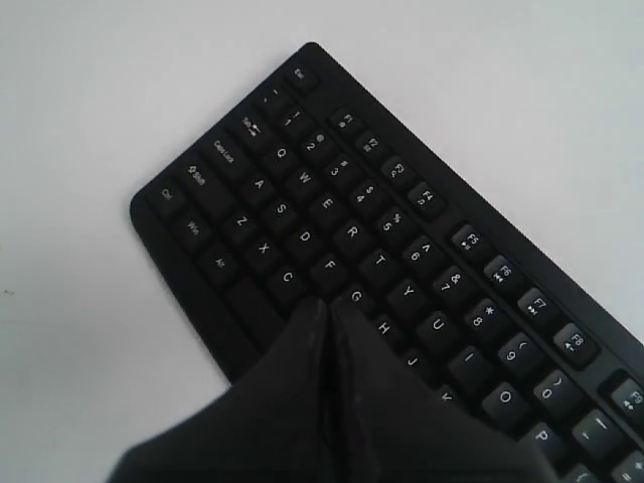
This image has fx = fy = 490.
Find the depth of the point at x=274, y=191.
~245 mm
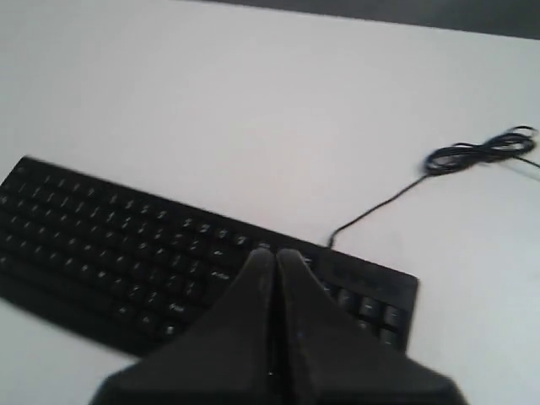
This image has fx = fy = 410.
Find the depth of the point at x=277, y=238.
~383 mm
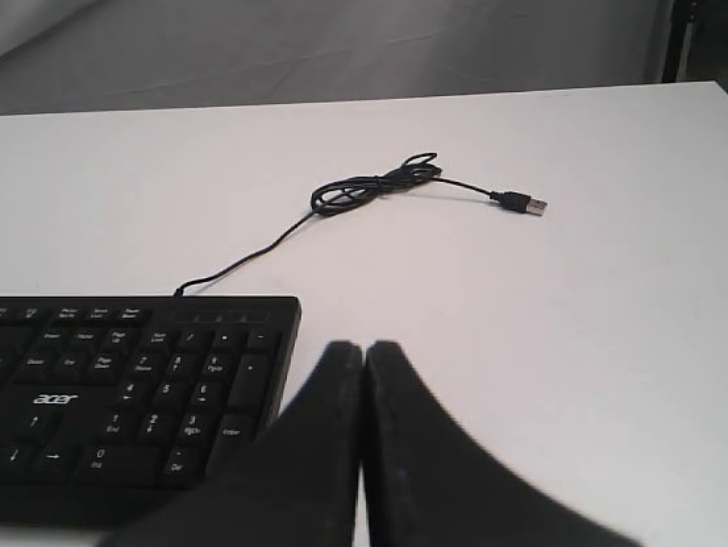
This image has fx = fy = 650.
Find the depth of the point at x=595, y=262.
~425 mm
